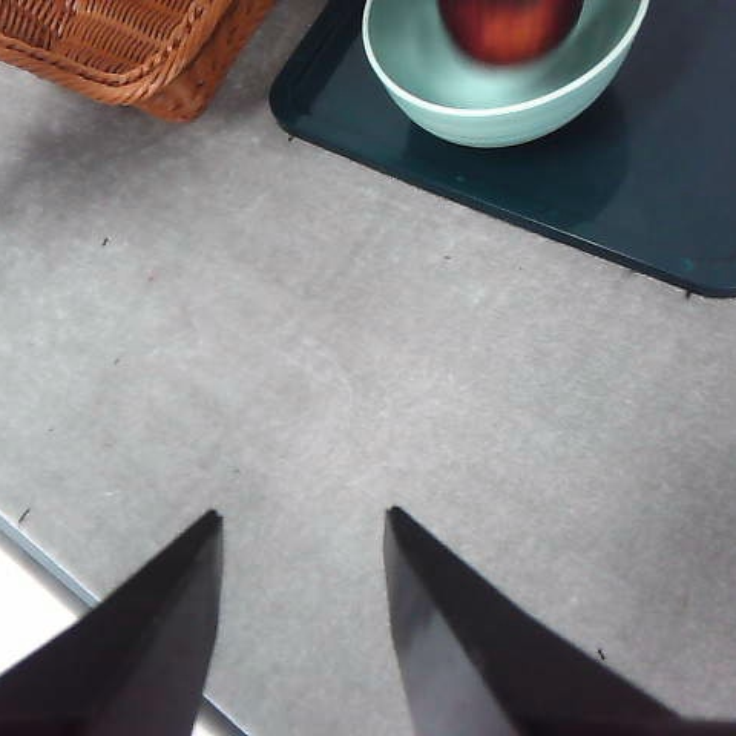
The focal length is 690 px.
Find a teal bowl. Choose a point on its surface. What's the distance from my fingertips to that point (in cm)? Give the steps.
Where the fingertips would meet: pixel (305, 532), depth ≈ 12.3 cm
Teal bowl: pixel (453, 114), depth ≈ 28.7 cm
Forward = object depth - fingertip depth = 28.7 - 12.3 = 16.4 cm
Right of the fingertips ≈ 6.2 cm
Down from the fingertips ≈ -13.4 cm
Straight-line distance = sqrt(forward^2 + right^2 + down^2) = sqrt(16.4^2 + 6.2^2 + (-13.4)^2) = 22.1 cm
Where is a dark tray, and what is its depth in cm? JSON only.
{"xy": [658, 183], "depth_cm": 30.9}
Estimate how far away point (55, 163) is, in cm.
43.8
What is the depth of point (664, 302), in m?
0.29
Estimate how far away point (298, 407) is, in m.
0.33
